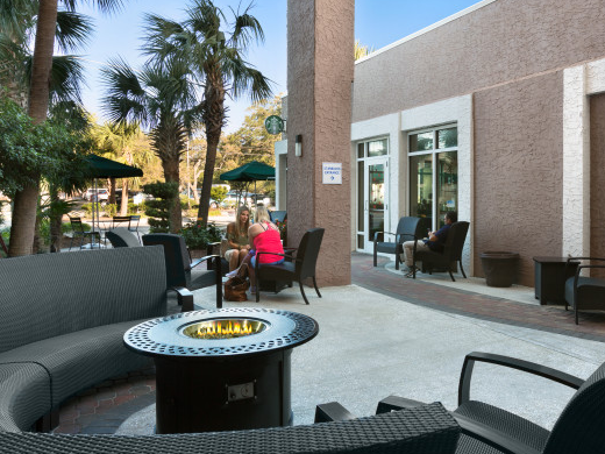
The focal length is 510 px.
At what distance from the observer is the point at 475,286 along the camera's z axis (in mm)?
7953

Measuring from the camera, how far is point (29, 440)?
0.81m

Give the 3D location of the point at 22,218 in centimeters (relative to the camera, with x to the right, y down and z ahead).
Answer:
(-394, -14, 769)

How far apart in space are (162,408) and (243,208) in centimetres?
480

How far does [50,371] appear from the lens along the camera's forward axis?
2918 millimetres

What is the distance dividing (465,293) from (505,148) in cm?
259

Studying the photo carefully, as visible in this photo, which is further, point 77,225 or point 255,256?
point 77,225

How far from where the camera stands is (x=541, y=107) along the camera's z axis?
7.39 m

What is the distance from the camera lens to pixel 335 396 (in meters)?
3.50

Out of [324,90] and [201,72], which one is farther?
[201,72]

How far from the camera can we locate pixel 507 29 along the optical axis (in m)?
7.99

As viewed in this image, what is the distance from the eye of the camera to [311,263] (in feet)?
21.5

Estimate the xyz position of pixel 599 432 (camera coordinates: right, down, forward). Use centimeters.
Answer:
(78, 54, 129)

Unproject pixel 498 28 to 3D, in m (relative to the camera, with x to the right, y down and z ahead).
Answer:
(3.28, -3.32, 8.17)

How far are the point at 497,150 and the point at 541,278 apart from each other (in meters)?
2.79

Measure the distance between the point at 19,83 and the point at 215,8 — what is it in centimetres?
469

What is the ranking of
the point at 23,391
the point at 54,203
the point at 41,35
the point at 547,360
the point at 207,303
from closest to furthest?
the point at 23,391, the point at 547,360, the point at 207,303, the point at 41,35, the point at 54,203

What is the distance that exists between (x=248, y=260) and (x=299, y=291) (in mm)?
1018

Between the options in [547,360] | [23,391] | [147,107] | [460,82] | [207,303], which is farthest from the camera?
[147,107]

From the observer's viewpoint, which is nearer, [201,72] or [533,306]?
[533,306]

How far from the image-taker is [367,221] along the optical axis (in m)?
12.5

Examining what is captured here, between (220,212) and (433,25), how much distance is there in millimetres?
28046

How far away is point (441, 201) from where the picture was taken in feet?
33.1
